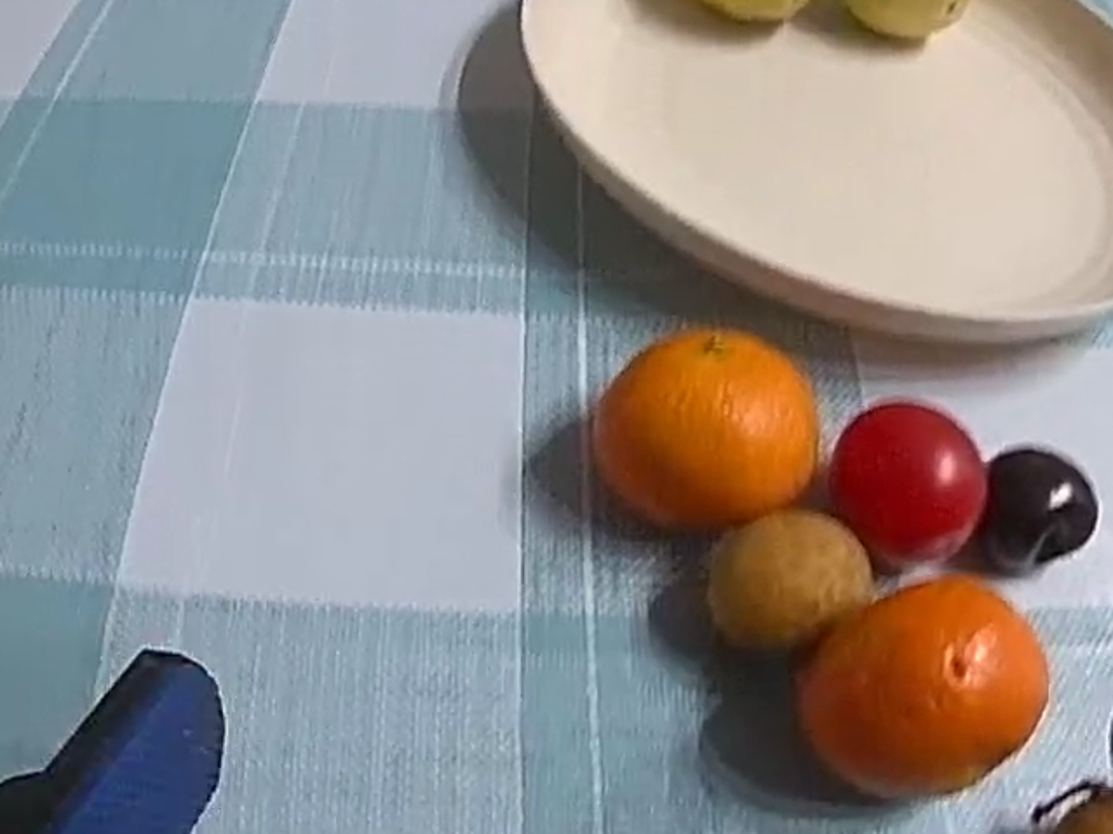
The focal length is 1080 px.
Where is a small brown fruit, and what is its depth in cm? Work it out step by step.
Pixel: (788, 580)
Edge pixels: (712, 619), (861, 544)
Span in pixels = √((861 - 712)² + (619 - 544)²) = 167 px
Real span ≈ 2.7 cm
Distance from the camera = focal length × real span / span in pixels = 1080 × 2.7 / 167 = 17.5 cm
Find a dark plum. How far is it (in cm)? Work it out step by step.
Pixel: (1040, 511)
Edge pixels: (1021, 577), (1054, 451)
Span in pixels = √((1054 - 1021)² + (577 - 451)²) = 130 px
Real span ≈ 2.5 cm
Distance from the camera = focal length × real span / span in pixels = 1080 × 2.5 / 130 = 20.8 cm
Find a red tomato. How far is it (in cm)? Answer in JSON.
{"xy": [910, 479], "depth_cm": 18.3}
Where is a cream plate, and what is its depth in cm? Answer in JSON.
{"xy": [871, 171], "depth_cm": 27.2}
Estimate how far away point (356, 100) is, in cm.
26.5
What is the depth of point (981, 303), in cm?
24.6
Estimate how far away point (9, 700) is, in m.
0.151
